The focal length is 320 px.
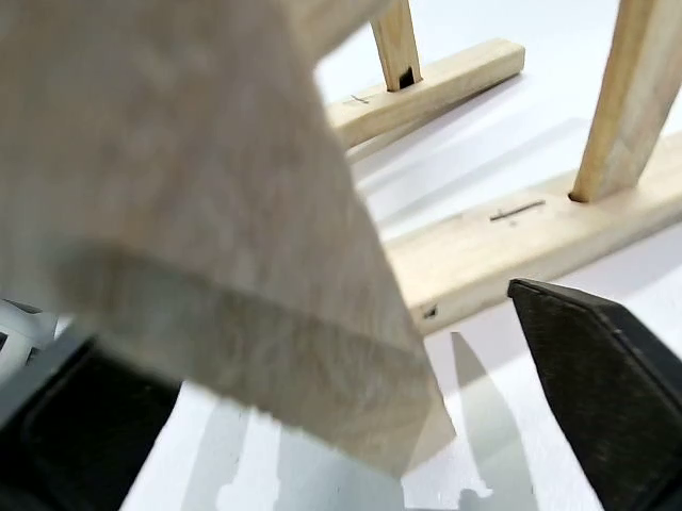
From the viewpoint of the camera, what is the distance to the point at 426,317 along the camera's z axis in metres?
0.111

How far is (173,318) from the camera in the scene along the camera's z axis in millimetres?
53

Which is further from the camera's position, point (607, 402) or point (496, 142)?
point (496, 142)

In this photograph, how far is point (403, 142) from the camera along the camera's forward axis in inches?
9.19

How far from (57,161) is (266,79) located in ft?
0.100

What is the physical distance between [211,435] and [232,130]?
0.413 ft

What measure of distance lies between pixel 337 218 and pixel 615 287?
0.127 metres

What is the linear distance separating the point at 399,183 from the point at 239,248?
16.0cm

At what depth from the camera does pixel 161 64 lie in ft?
0.143

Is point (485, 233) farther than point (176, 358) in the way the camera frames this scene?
Yes

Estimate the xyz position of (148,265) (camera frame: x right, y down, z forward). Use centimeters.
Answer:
(-3.1, -0.1, 4.9)

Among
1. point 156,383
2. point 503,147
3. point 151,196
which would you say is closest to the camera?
point 151,196

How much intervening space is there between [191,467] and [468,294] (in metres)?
0.122

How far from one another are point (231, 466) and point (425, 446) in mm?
73

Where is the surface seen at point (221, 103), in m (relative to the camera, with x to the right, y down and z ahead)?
(-0.019, -0.024, 0.047)

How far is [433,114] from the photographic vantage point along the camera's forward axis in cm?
24.6

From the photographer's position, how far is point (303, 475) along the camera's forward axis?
114 millimetres

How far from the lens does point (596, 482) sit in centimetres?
6.2

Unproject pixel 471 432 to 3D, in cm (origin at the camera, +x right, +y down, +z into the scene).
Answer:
(4.1, 5.6, 11.2)

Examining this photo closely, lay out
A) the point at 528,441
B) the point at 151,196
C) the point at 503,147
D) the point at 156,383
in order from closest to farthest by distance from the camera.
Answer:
the point at 151,196
the point at 156,383
the point at 528,441
the point at 503,147

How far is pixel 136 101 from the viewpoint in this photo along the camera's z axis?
0.142 feet

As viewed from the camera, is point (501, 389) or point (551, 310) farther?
point (501, 389)

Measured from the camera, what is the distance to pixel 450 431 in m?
0.112
